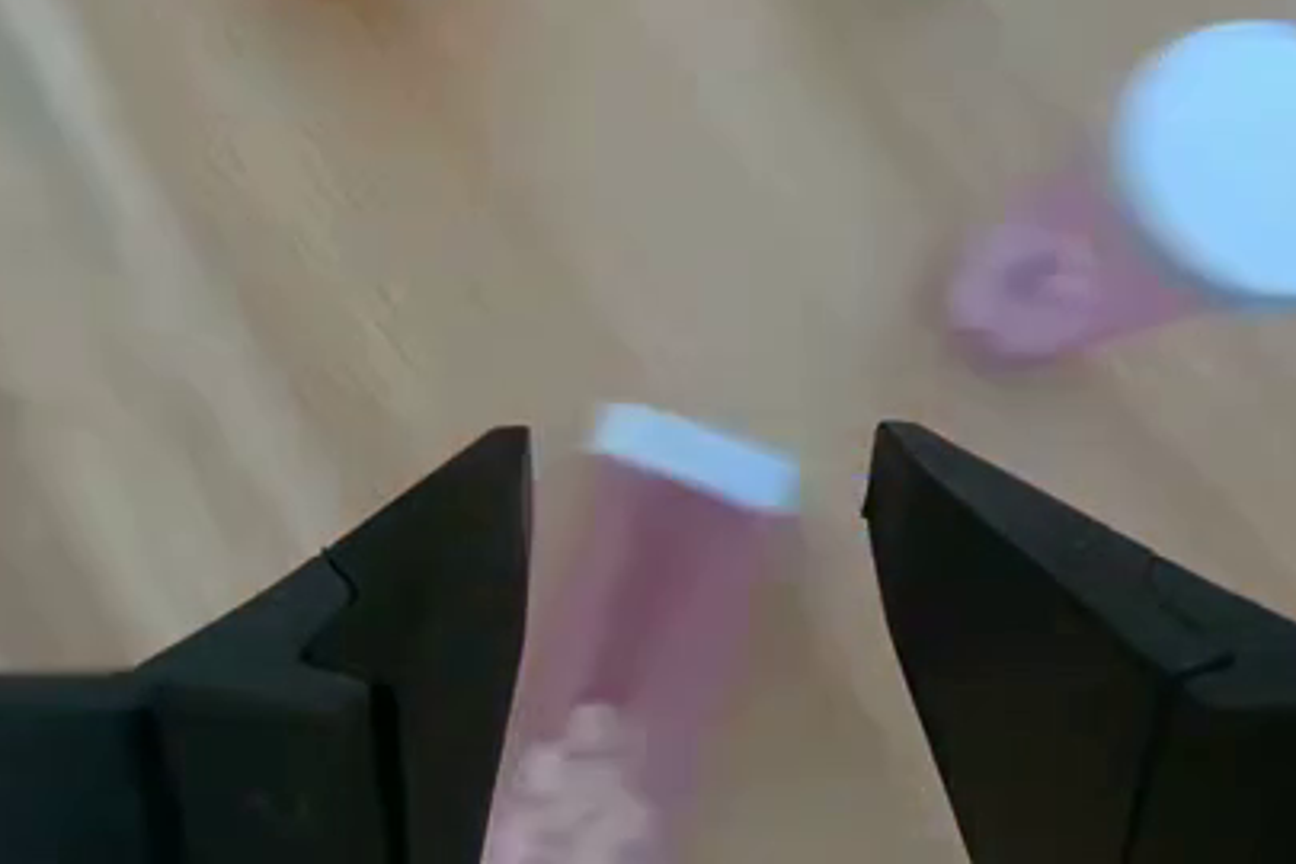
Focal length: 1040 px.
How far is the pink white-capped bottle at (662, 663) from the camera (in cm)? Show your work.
Actual span ≈ 5.0 cm
Endpoints: (548, 629), (729, 683)
Span in the image = √((729 − 548)² + (683 − 629)²) = 189 px
Depth = focal length × actual span ÷ span in the image = 1040 × 5.0 ÷ 189 = 27.5 cm
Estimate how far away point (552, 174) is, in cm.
29.9
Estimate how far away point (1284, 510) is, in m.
0.28
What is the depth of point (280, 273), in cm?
29.3
